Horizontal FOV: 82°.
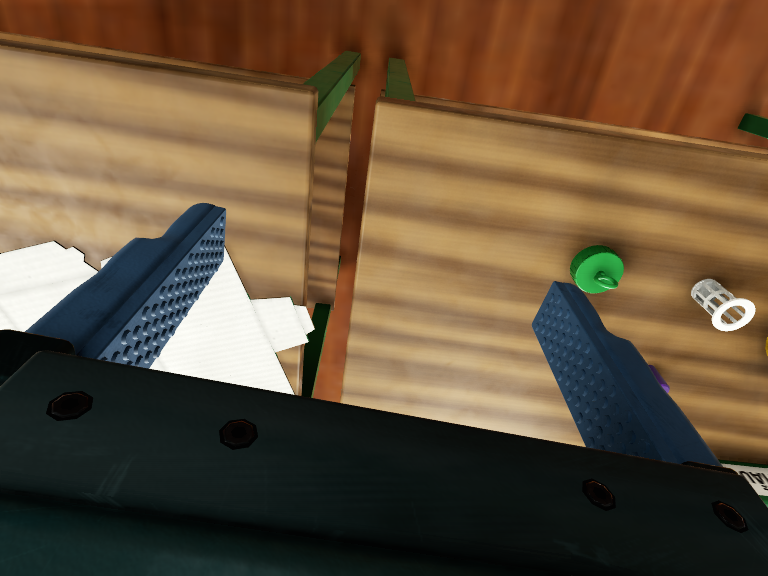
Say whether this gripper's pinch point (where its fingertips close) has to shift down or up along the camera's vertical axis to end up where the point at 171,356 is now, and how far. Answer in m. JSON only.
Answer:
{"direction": "down", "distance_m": 0.083}

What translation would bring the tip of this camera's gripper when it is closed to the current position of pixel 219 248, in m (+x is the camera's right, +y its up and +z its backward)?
(-0.055, 0.007, 0.010)

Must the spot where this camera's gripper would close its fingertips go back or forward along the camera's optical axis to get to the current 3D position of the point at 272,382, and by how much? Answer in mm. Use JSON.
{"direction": "forward", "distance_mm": 369}

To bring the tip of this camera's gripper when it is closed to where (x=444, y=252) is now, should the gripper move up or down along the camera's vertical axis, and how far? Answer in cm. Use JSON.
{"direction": "up", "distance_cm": 2.8}

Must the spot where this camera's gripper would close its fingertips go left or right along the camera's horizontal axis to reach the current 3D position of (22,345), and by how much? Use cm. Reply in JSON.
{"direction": "left", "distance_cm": 6.1}

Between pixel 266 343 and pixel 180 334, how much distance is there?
0.093 metres

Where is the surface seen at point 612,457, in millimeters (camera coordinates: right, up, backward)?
(36, -26, -70)

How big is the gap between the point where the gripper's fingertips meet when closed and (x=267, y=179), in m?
0.280

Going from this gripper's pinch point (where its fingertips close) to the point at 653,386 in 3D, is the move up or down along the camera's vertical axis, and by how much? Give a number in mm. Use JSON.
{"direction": "down", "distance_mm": 31}

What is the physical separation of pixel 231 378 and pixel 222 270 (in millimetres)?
145

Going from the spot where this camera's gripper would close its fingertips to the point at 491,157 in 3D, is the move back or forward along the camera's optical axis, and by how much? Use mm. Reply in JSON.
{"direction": "forward", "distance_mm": 230}

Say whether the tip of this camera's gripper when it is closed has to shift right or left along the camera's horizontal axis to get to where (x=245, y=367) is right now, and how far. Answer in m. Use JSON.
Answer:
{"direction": "left", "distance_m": 0.161}

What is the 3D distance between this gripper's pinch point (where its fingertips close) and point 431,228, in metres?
0.273

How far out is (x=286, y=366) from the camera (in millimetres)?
511

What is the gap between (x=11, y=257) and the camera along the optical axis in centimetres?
43.9

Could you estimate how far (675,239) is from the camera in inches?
16.54

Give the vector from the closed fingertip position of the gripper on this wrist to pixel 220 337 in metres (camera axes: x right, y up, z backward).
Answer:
(-0.181, -0.060, -0.335)

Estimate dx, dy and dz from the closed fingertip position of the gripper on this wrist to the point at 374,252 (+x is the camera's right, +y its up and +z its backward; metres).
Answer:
(-0.011, 0.028, -0.280)

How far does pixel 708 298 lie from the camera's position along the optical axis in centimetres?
42.5
